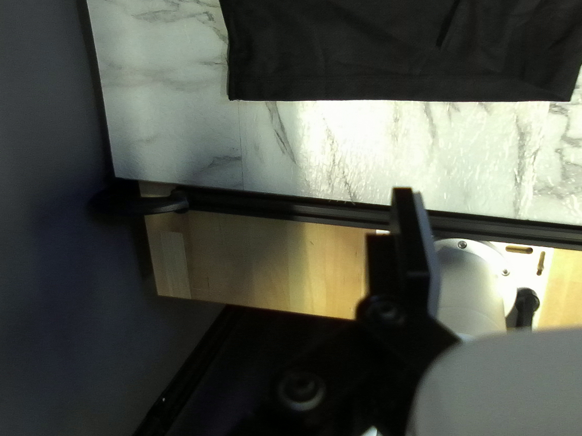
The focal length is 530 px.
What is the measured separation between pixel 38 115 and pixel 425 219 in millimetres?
511

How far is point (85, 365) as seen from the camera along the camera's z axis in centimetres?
66.1

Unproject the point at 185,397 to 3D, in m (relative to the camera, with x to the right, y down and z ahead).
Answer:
(-0.164, 0.282, 0.866)

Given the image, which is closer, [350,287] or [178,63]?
[178,63]

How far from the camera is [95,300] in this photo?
664mm

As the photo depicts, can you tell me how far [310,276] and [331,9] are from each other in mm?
306

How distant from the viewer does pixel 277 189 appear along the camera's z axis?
59.9 centimetres

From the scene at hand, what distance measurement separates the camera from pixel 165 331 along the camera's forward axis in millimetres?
832

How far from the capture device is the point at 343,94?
0.527 metres

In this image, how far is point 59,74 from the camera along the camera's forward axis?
0.563m

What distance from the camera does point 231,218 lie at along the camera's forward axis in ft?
2.106

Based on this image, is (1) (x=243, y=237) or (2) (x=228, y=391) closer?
(1) (x=243, y=237)

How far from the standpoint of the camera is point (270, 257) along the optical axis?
0.651m

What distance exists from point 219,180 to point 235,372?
42.0 centimetres

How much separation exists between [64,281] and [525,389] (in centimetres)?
61.0

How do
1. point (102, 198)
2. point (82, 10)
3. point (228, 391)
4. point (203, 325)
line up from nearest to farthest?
point (82, 10), point (102, 198), point (228, 391), point (203, 325)

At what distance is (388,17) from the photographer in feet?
1.588

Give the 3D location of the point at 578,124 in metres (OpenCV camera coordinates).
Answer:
(0.268, -0.088, 0.475)

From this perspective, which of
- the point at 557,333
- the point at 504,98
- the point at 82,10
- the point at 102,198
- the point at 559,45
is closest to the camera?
the point at 557,333

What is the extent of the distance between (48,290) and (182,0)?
1.076 ft

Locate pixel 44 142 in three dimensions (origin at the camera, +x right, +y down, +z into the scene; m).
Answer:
(-0.242, -0.076, 0.558)

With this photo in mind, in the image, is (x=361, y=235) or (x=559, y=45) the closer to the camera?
(x=559, y=45)

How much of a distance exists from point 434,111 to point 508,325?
9.72 inches
